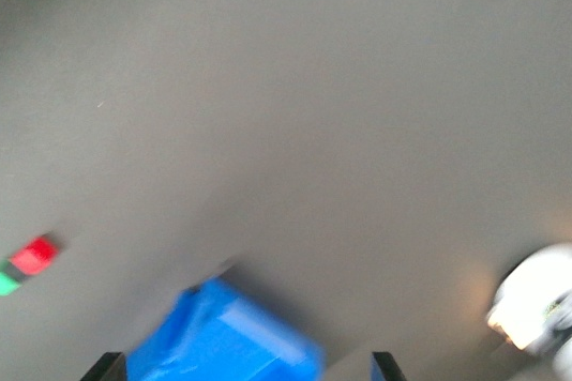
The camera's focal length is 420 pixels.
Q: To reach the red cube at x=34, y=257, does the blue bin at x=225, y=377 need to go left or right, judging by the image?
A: Left
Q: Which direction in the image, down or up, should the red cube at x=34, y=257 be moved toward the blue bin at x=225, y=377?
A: Down
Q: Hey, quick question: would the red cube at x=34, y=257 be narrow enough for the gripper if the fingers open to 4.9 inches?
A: Yes
